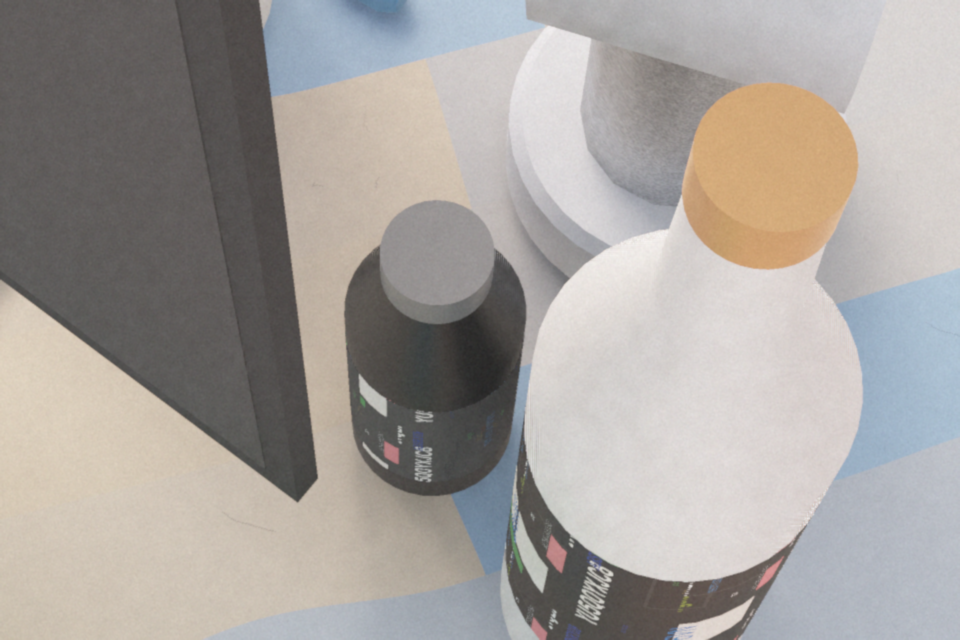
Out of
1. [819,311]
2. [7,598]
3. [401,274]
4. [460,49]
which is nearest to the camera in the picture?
[819,311]

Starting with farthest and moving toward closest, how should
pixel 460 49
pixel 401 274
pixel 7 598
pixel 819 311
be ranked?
pixel 460 49
pixel 7 598
pixel 401 274
pixel 819 311

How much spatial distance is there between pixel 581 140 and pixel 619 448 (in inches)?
9.14

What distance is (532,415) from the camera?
0.508m

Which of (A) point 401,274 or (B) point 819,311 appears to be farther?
(A) point 401,274

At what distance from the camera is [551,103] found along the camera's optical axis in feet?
2.288

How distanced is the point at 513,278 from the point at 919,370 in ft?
0.546

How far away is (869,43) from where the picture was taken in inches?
21.80

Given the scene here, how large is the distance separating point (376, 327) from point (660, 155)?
11.5cm

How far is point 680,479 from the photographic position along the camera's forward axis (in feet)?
1.558

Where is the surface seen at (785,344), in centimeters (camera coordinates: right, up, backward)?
(6.3, -0.5, -45.1)

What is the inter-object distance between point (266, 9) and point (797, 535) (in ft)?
0.993

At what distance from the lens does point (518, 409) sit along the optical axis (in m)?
0.696

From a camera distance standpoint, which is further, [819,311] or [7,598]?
[7,598]

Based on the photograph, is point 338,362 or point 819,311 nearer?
point 819,311

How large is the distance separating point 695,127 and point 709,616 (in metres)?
0.152

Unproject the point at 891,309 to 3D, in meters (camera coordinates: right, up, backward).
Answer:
(0.134, 0.003, -0.712)

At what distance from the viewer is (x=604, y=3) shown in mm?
570

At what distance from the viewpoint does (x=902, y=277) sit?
717 mm

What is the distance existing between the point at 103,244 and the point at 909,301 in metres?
0.335

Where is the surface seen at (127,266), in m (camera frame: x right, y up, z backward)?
(-0.074, 0.011, -0.462)

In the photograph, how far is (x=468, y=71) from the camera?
0.740m

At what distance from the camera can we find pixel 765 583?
0.558m
